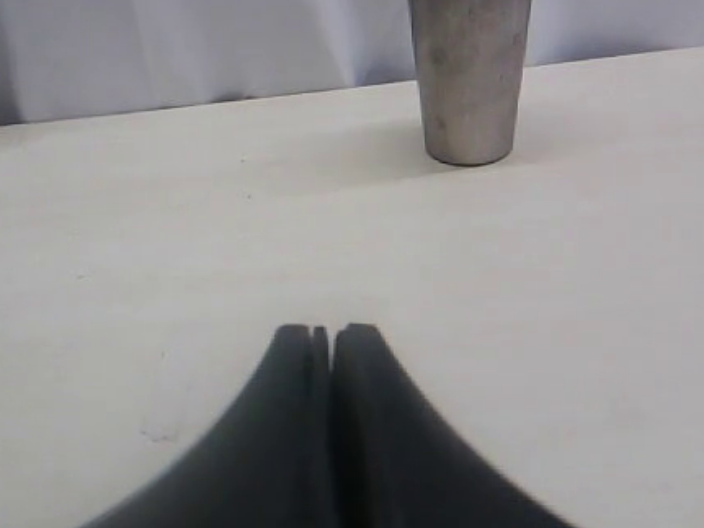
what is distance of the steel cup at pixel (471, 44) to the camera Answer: Approx. 0.489 meters.
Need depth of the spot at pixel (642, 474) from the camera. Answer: Approx. 0.333 meters.
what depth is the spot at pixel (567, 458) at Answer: Approx. 0.342 meters.
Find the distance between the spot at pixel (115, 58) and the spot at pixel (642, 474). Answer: Approx. 0.512 meters.
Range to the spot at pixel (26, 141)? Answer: Approx. 0.651 meters.
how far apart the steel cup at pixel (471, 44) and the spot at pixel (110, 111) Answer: Approx. 0.338 meters.
